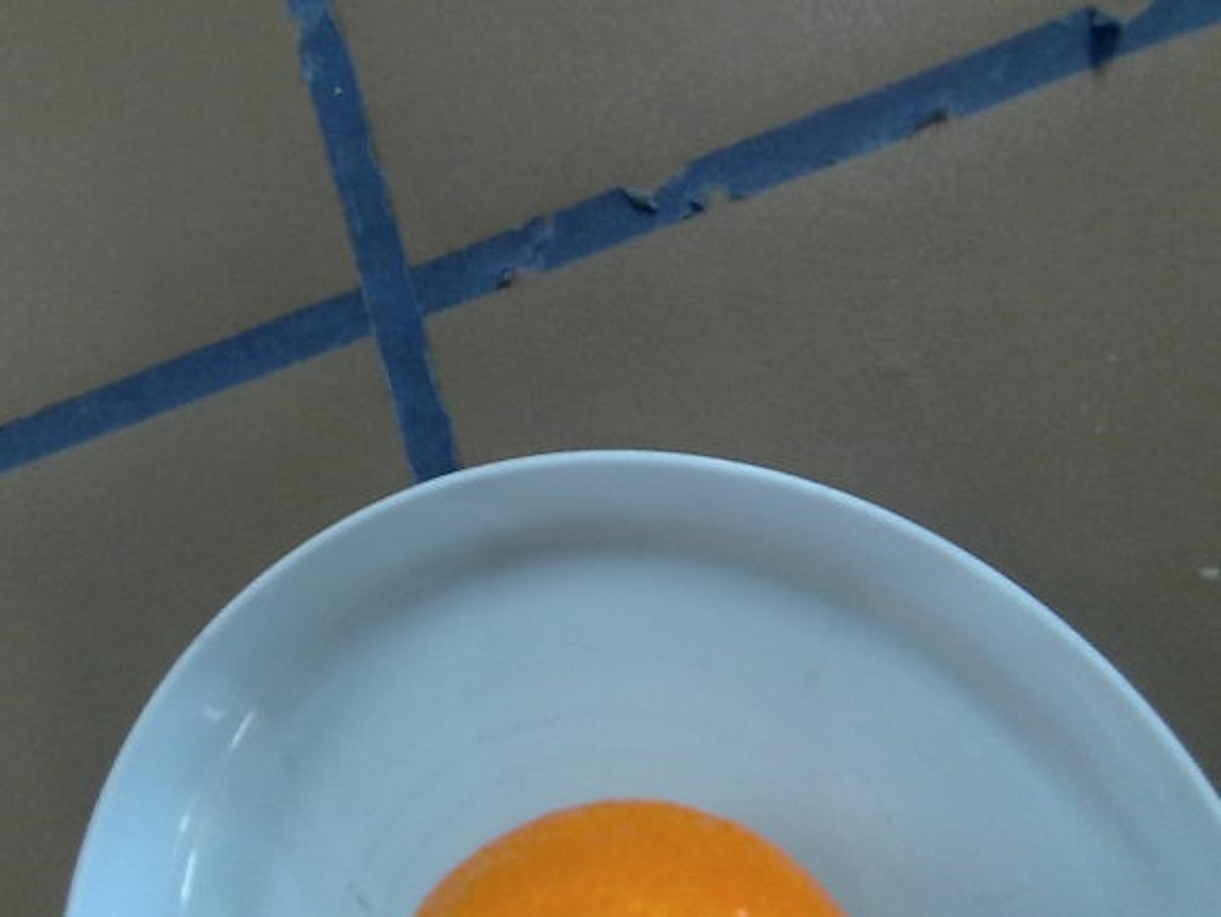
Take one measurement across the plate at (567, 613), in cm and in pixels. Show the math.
True size ≈ 15.7 cm
Opposite edges: (132, 733), (1167, 733)
Size in pixels = 1167 − 132 = 1035 px
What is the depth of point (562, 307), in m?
0.174
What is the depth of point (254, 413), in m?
0.188
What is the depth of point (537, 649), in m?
0.167
